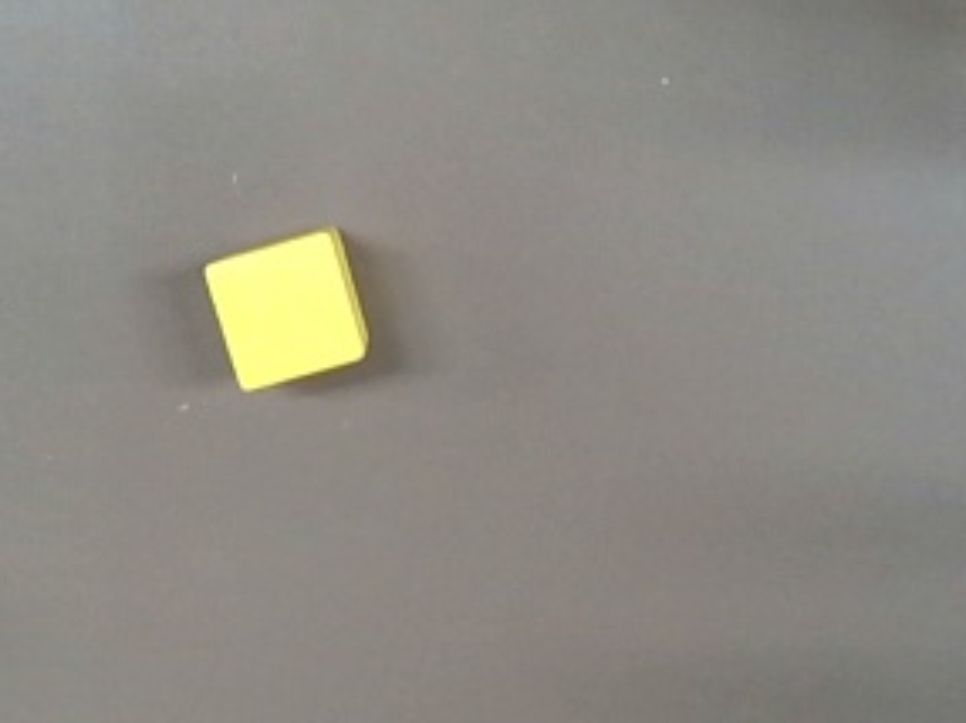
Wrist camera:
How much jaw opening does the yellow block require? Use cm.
5.2 cm

